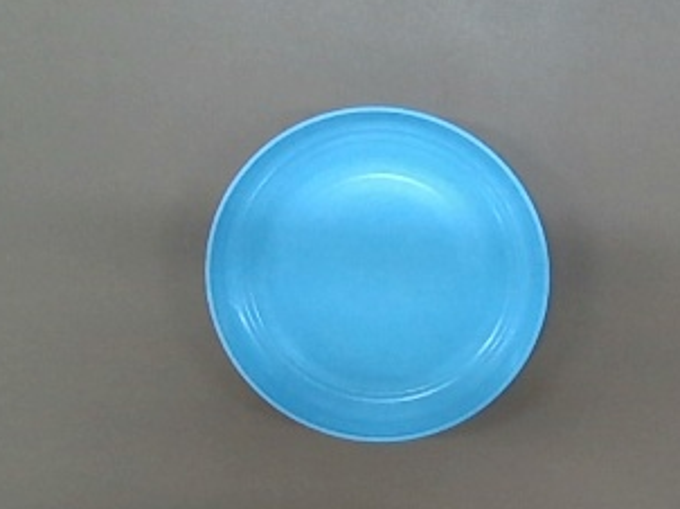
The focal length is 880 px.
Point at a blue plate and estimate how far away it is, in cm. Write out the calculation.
Location: (374, 246)
Edge pixels: (257, 154), (496, 393)
Size in the image = √((496 - 257)² + (393 - 154)²) = 338 px
Physical size ≈ 19.6 cm
Depth = focal length · physical size / size in the image = 880 · 19.6 / 338 = 51.0 cm
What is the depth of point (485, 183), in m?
0.501
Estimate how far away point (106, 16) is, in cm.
49.8
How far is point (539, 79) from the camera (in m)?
0.500
